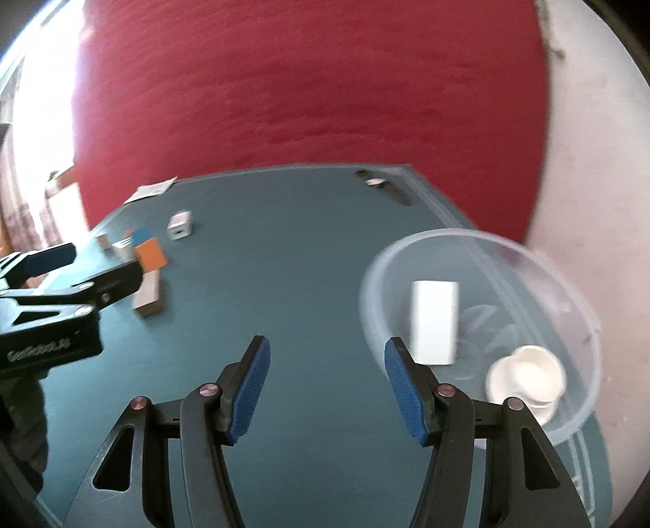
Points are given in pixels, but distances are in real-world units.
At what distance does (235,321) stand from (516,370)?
228mm

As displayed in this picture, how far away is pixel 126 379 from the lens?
5.63 inches

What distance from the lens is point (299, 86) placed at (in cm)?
47.7

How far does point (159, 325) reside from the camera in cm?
19.1

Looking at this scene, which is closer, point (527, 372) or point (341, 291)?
point (527, 372)

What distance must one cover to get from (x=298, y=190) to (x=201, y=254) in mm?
226

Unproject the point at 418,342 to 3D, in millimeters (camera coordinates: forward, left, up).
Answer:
(163, -65, -47)

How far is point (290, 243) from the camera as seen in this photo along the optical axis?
0.954ft

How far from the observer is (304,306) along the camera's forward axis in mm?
211

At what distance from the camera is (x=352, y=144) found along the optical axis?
568 mm

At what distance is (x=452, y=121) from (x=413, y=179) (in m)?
0.250

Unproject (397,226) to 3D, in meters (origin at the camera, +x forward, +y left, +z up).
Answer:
(0.320, -0.095, 0.065)

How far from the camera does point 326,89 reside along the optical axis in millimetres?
483

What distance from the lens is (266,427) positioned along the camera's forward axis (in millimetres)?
129

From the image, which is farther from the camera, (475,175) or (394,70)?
(475,175)

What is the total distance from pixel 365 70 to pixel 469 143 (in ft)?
1.131

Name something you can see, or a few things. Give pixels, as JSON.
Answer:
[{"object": "clear bowl", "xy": [574, 295]}]

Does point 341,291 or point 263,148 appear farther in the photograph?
point 263,148
